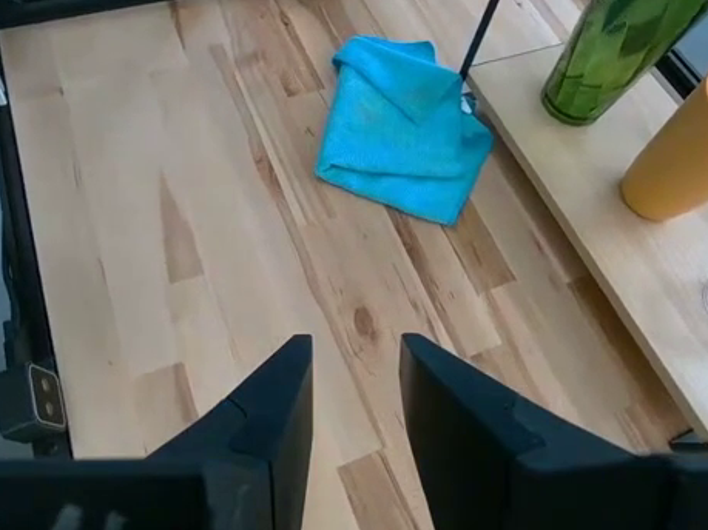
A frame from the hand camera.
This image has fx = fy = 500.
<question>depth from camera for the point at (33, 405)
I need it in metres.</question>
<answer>That's 0.320 metres.</answer>
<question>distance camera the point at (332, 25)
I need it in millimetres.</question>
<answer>Somewhere near 603 millimetres.</answer>
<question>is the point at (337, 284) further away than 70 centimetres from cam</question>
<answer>No</answer>
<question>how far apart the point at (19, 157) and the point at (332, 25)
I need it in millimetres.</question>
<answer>Around 380 millimetres, point to point.</answer>
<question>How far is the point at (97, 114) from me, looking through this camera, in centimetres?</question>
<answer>The point at (97, 114) sits about 50.0 centimetres away.</answer>
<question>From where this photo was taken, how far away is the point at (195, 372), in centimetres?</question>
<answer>It's about 40.2 centimetres away.</answer>
